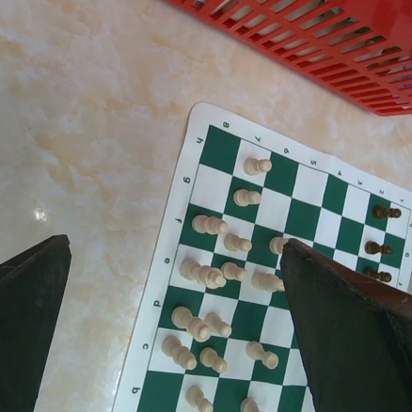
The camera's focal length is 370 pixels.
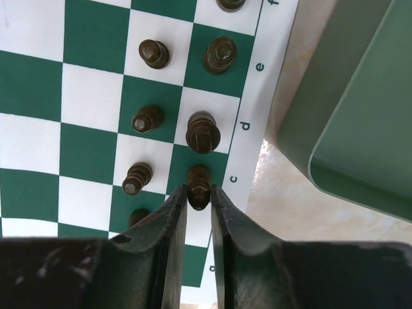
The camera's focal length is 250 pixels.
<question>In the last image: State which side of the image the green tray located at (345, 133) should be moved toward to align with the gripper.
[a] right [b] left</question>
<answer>[b]</answer>
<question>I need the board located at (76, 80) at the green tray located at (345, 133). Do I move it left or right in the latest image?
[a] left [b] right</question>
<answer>[b]</answer>
